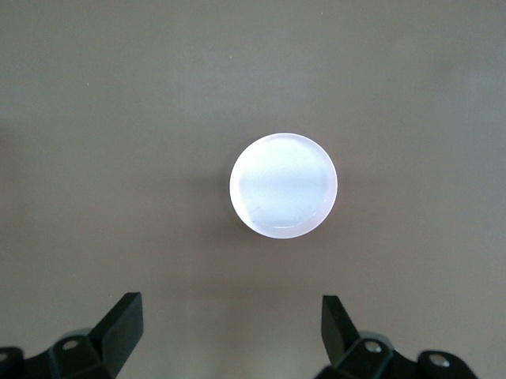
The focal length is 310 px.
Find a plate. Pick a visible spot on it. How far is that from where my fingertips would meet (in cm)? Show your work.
Where the fingertips would meet: pixel (234, 302), depth ≈ 16.4 cm
Plate: pixel (283, 177), depth ≈ 53.9 cm
Ahead = object depth - fingertip depth = 53.9 - 16.4 = 37.5 cm
Right of the fingertips ≈ 6.1 cm
Down from the fingertips ≈ -8.4 cm
Straight-line distance = √(ahead² + right² + down²) = √(37.5² + 6.1² + (-8.4)²) = 38.9 cm
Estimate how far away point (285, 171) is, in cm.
53.7
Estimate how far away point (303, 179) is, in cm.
54.0
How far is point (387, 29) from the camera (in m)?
0.495
